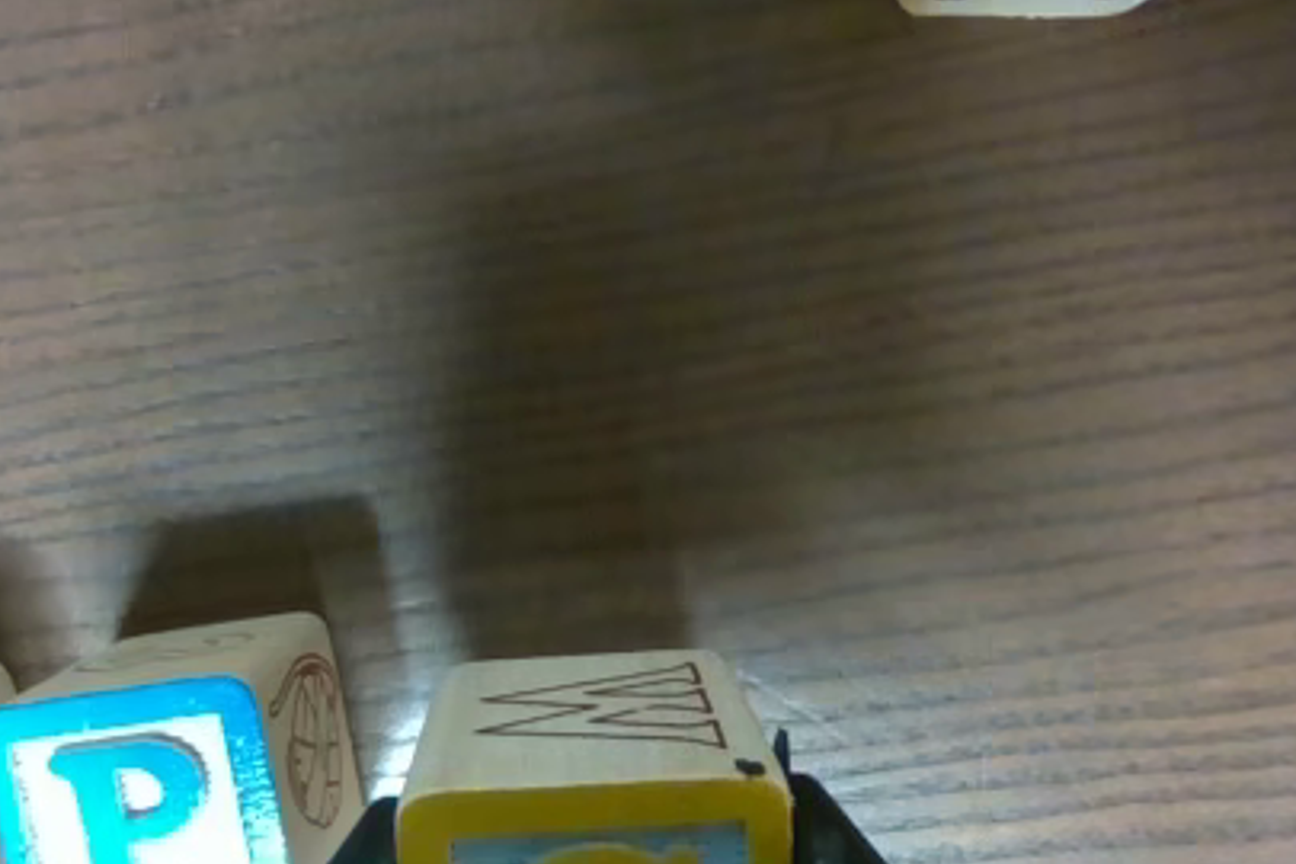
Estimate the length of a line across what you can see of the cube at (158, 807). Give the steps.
Actual size ≈ 3.9 cm
Endpoints: (3, 839), (354, 768)
Apparent size = √((354 - 3)² + (839 - 768)²) = 358 px
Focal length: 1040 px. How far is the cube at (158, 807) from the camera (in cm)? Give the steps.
Depth = focal length × actual size / apparent size = 1040 × 3.9 / 358 = 11.3 cm
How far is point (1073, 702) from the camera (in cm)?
13.2
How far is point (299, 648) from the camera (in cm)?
12.3
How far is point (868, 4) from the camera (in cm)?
12.3
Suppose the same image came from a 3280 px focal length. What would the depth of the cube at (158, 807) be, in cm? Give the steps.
Depth = focal length × actual size / apparent size = 3280 × 3.9 / 358 = 35.7 cm
